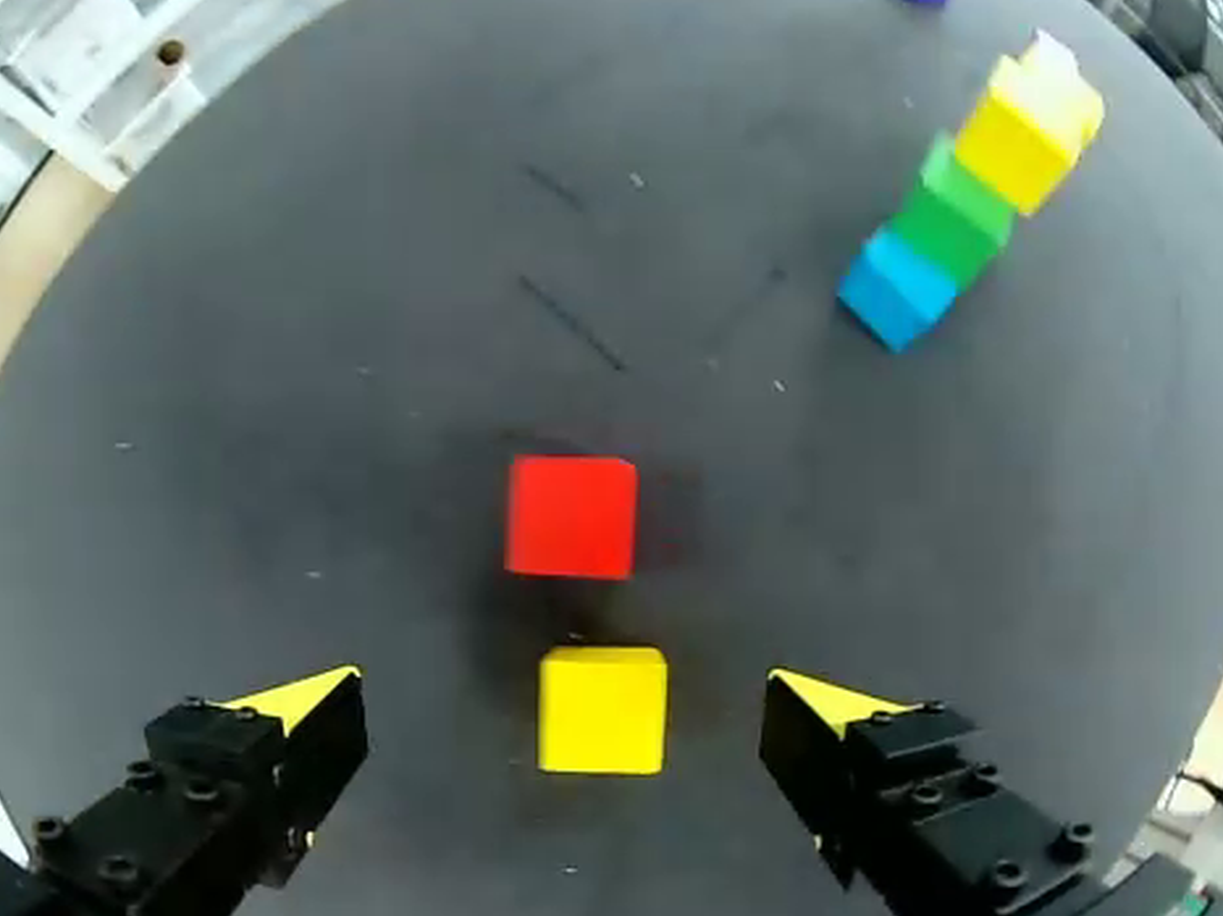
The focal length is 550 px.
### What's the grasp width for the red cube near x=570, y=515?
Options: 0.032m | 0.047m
0.032m

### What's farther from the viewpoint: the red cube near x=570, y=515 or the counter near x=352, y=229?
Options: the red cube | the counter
the counter

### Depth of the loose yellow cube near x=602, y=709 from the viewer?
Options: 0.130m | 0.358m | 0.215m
0.130m

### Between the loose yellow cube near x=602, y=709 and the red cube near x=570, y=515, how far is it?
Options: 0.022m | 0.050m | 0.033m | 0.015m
0.050m

